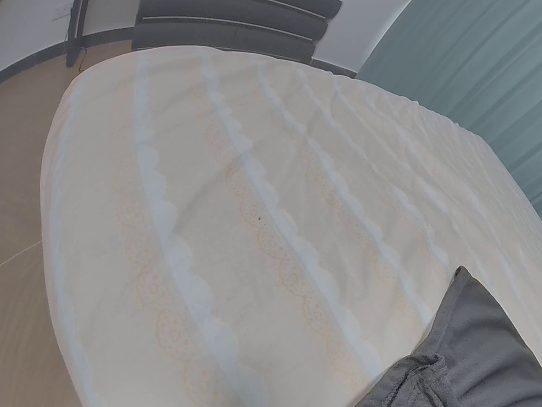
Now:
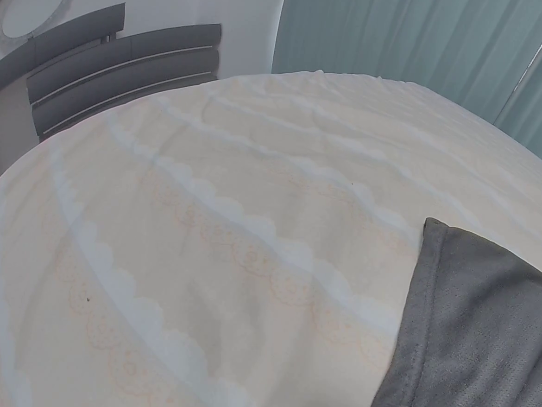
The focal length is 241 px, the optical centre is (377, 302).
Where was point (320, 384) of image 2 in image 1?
[390, 331]
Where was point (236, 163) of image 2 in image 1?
[359, 172]
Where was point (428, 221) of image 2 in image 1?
[461, 268]
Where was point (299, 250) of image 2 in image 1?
[392, 254]
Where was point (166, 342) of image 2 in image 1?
[317, 272]
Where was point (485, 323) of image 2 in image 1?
[473, 340]
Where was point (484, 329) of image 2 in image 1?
[472, 342]
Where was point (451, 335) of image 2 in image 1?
[455, 337]
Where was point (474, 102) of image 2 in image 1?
[522, 174]
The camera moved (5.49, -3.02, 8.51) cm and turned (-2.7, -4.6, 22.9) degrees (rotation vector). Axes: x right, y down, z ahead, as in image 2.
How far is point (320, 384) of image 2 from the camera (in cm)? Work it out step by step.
In image 1: (390, 331)
Lens distortion: small
With the camera's turn undone = (390, 331) rotated by (2.7, 4.6, -22.9) degrees = (417, 309)
Disparity in x = 417 − 320 = 97 px
Pixels from centre = 417 − 377 = 40 px
Depth = (focal length × move right − pixels from centre × move ahead) / disparity = (241 × 5.49 − 40 × 8.51) / 97 = (1323.09 − 340.4) / 97 = 982.69 / 97 = 10.1 cm
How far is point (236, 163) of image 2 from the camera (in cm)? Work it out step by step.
In image 1: (359, 172)
Lens distortion: too large to triangulate
Depth ≈ 15.8 cm
